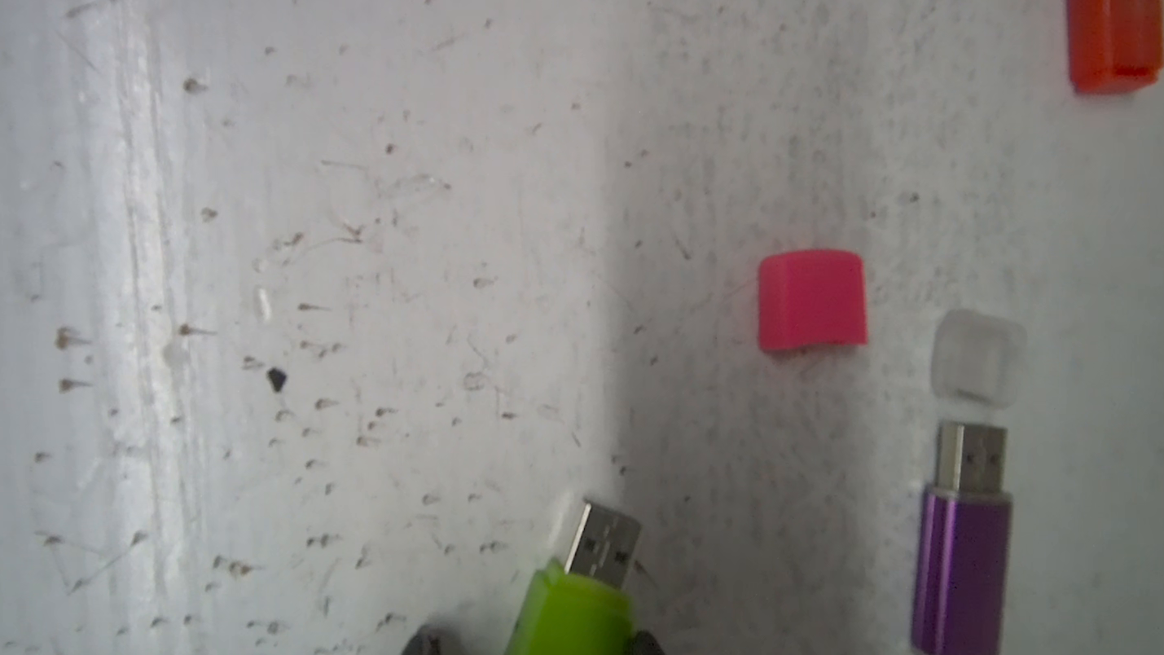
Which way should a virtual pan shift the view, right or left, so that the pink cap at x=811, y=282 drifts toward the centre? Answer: right
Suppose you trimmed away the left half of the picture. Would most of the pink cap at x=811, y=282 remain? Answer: yes
